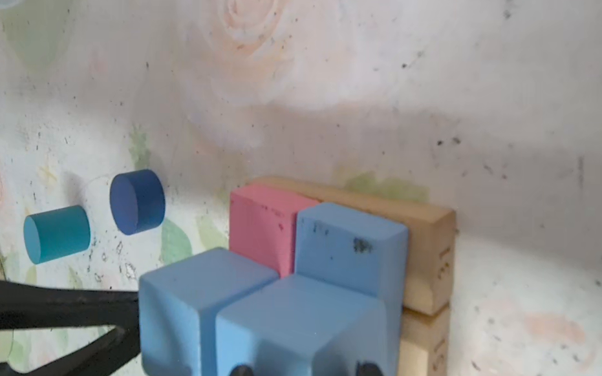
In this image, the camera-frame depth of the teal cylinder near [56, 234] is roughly 28 cm.
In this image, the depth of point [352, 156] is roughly 15 cm.
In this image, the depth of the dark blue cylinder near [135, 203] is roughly 22 cm.
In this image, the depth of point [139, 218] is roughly 22 cm.
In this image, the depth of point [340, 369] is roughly 10 cm.
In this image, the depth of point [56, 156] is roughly 32 cm.
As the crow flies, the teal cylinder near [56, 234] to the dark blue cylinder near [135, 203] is 10 cm.
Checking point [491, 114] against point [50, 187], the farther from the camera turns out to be point [50, 187].
